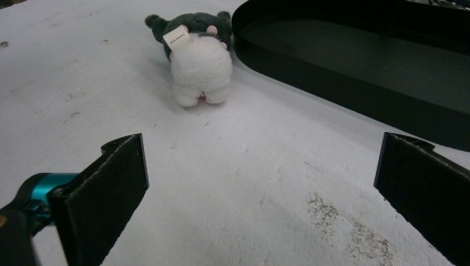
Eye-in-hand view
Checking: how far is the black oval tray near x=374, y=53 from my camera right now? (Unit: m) Somewhere near 0.247 m.
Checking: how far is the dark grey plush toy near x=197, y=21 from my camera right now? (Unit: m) Somewhere near 0.213 m.
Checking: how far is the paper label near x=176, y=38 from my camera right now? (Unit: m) Somewhere near 0.180 m.
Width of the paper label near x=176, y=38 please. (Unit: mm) Somewhere near 17 mm.
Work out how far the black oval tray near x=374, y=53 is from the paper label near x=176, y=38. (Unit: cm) Looks like 19.9 cm.
